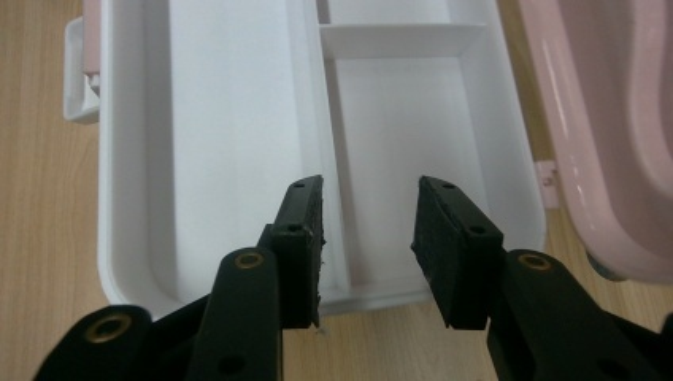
- How far off is the spot at pixel (x=645, y=38) from whoever took this picture, in centimeters?
- About 11.5 cm.
- The spot at pixel (x=557, y=126) vs the spot at pixel (x=186, y=323): is the first one nearer the camera?
- no
- How far does the spot at pixel (x=186, y=323) sit from the spot at pixel (x=557, y=126), in centimeters?
- Somewhere around 14.3 cm.
- From where this photo was taken, how far away is the spot at pixel (x=183, y=340), in centimeters?
- Close to 6.4 cm.
- How far into the scene is the spot at pixel (x=507, y=16), counting from the camera, in centimeters?
- Maybe 31.0 cm.
- How much distance lies between the spot at pixel (x=188, y=294) and the spot at pixel (x=110, y=196), point to point, in centimeters?
- My estimate is 4.7 cm.
- Depth of the spot at pixel (x=110, y=196) from the viewer, in centimeters?
- Roughly 11.2 cm.
